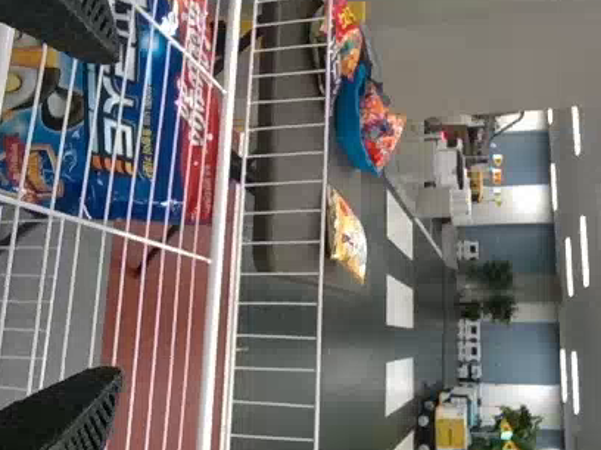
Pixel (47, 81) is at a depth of 0.5 metres.
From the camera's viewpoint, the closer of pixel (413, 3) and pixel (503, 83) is pixel (413, 3).
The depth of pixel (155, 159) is 0.5 metres.
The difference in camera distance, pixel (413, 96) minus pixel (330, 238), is 0.7 metres.
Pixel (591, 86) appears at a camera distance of 1.9 metres.
